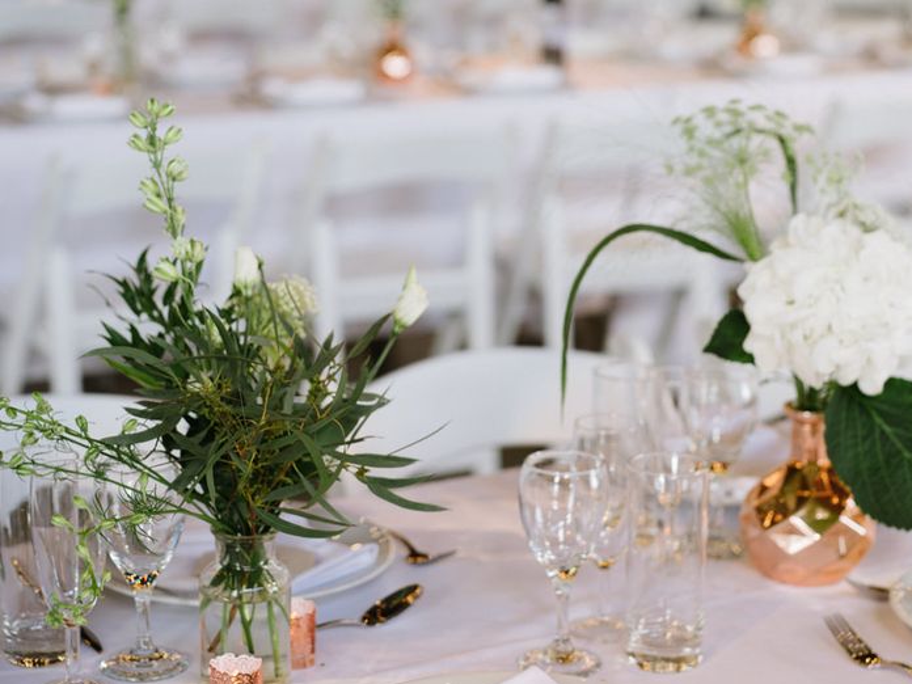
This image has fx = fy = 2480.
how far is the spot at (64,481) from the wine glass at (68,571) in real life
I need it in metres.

approx. 0.07 m

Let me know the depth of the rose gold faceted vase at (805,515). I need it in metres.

approx. 2.07 m

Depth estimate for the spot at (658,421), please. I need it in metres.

approx. 2.25 m

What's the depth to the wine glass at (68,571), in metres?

approx. 1.84 m

